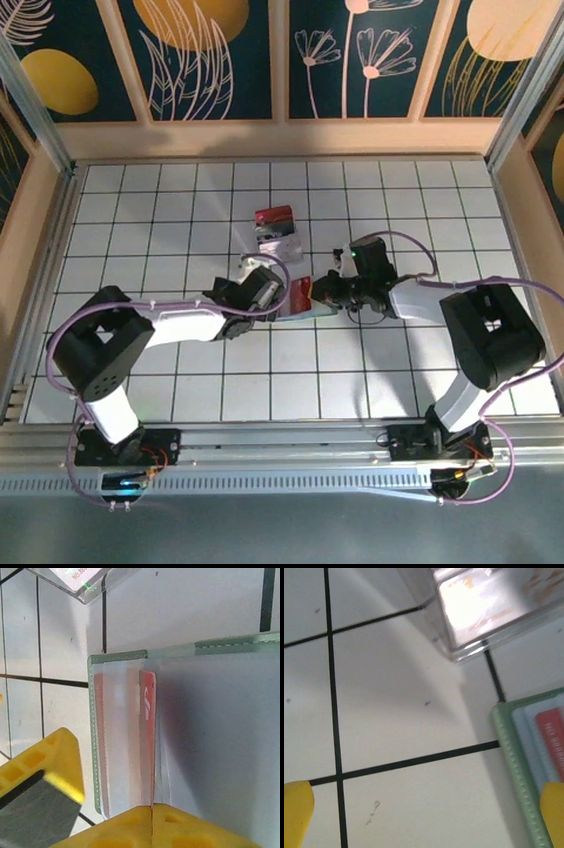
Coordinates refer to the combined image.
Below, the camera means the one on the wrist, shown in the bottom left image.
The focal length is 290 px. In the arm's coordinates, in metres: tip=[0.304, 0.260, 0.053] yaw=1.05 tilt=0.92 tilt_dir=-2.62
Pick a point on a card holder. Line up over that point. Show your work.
Card holder: at (239, 720)
Going straight down, the gripper lands at: (217, 794)
Error right in the picture ~ 0.010 m
Error up in the picture ~ 0.031 m
Picture right, in the arm's axes = (cos(yaw), sin(yaw)) = (cos(1.05), sin(1.05)) = (0.498, 0.867)
Picture up, in the arm's axes = (-sin(yaw), cos(yaw)) = (-0.867, 0.498)
Move = error right * picture right + error up * picture up = 0.010 * (0.498, 0.867) + 0.031 * (-0.867, 0.498) = (-0.022, 0.024) m
Goal = tip + move = (0.304, 0.260) + (-0.022, 0.024) = (0.282, 0.284) m
Length of the move = sqrt((-0.022)**2 + 0.024**2) = 0.033 m
Lined up before the move (within 0.02 m)? 0.033 >= 0.02, so no
